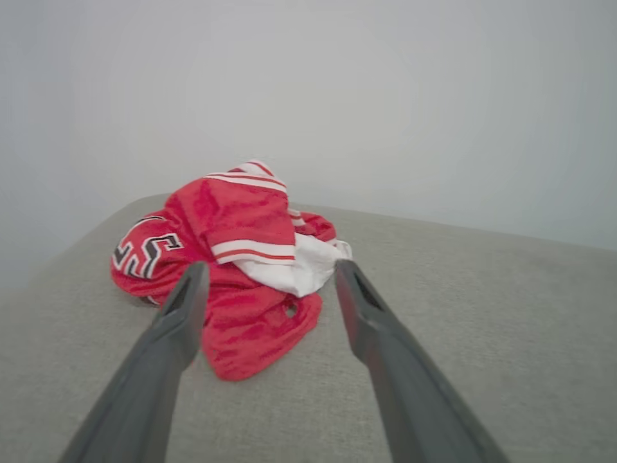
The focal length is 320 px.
depth from camera for the spot at pixel column 409, row 160
(Unit: centimeters) Answer in JSON.

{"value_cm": 60.4}

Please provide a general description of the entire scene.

A crumpled red and white piece of fabric with striped trim lies on a plain grey surface. Two dark gripper fingers extend into view from the bottom, and a pale, plain wall stands behind the surface.

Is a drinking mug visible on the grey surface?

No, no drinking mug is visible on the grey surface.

Say how far the garment near column 237, row 271 is from the spot at pixel column 550, row 135. (Unit: centimeters) Answer in JSON.

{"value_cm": 61.2}

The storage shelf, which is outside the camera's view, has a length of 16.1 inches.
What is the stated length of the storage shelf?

The stated length of the storage shelf is 16.1 inches.

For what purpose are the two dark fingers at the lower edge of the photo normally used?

They are normally used to grasp and hold objects.

How far from the camera would you say the garment near column 237, row 271 is, in centimeters? Answer in JSON.

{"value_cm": 25.4}

